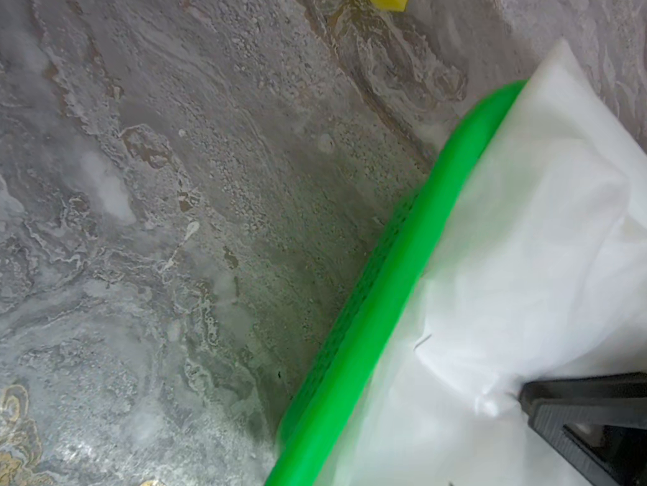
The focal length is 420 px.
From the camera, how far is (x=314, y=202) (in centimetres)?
24.3

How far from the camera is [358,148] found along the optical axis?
25.1 centimetres

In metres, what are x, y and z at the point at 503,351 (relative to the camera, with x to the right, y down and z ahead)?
(0.084, 0.047, 0.183)

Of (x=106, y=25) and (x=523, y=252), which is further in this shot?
(x=106, y=25)

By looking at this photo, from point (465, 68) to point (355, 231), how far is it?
127mm

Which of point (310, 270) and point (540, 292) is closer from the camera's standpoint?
point (540, 292)

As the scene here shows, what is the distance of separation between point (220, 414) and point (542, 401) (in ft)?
0.544

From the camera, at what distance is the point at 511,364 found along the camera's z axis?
18.6 cm

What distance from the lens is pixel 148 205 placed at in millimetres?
214

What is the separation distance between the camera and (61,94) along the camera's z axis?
20.0 centimetres

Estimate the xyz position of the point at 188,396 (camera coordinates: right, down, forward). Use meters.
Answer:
(-0.070, 0.077, 0.224)

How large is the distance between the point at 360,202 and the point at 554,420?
15.0cm

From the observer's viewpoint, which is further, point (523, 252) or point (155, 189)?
point (155, 189)

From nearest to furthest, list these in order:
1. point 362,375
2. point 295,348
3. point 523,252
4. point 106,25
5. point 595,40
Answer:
point 362,375, point 523,252, point 106,25, point 295,348, point 595,40

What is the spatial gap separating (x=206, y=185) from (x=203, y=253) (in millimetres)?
32

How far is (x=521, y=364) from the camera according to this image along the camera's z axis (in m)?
0.187

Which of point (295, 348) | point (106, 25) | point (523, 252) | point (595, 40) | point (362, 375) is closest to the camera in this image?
point (362, 375)

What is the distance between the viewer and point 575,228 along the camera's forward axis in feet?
0.575

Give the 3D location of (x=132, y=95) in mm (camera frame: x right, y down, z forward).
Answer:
(-87, -63, 210)

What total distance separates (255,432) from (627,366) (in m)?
0.205

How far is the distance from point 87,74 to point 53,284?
8.9 cm

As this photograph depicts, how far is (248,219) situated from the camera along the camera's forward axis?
23.0cm

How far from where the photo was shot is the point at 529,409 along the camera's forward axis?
184mm
